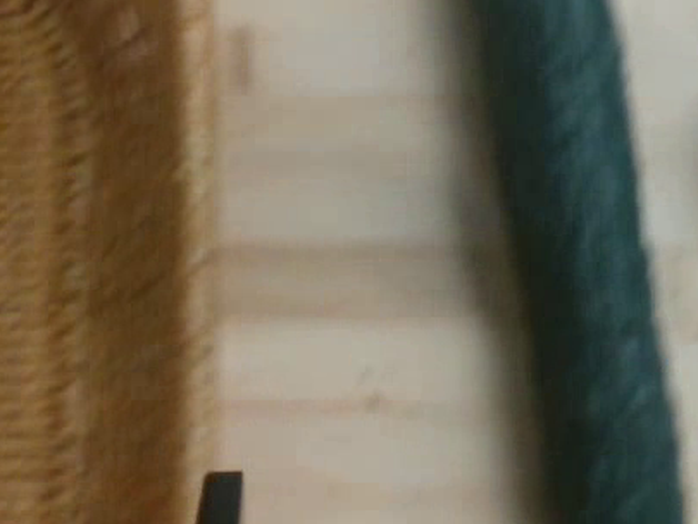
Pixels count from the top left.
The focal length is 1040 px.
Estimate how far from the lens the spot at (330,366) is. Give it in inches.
12.0 inches
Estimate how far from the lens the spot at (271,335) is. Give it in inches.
12.0 inches
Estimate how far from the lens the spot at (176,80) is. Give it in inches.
9.7 inches
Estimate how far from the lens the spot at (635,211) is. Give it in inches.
11.1 inches
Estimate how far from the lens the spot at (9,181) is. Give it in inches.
12.2 inches
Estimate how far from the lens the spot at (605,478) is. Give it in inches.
10.8 inches
